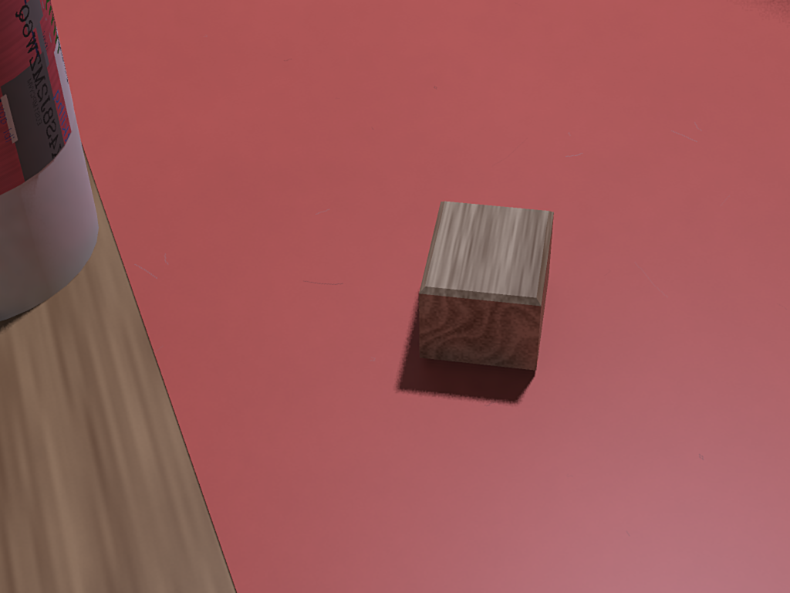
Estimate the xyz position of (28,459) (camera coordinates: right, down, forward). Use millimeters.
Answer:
(-91, 40, 331)

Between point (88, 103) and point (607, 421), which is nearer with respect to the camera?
point (607, 421)

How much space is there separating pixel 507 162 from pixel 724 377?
0.351 ft

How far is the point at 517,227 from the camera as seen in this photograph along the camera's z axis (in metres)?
0.353

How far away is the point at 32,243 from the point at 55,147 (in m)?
0.027

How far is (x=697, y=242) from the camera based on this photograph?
387mm

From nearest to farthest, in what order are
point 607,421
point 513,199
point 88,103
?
point 607,421 < point 513,199 < point 88,103

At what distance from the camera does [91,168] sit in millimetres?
419

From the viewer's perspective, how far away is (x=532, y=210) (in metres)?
0.358

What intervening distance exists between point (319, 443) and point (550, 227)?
8.4 cm

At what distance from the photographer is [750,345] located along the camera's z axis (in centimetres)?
35.5

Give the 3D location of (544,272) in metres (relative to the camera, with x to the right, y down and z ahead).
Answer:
(0.038, -0.006, 0.341)

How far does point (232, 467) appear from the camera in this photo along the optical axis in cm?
32.7

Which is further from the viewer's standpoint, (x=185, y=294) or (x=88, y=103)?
(x=88, y=103)

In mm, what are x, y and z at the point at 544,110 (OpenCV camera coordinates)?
(49, -61, 438)

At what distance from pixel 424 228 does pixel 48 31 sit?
0.120 m

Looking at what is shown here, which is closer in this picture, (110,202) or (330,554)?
(330,554)

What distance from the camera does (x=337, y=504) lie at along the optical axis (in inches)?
12.53

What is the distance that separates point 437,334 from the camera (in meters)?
0.345

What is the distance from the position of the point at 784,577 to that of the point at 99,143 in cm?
25.0

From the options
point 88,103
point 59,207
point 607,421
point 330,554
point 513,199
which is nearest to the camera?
point 330,554

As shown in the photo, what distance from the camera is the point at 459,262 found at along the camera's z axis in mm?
343

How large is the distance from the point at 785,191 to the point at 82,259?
0.688ft
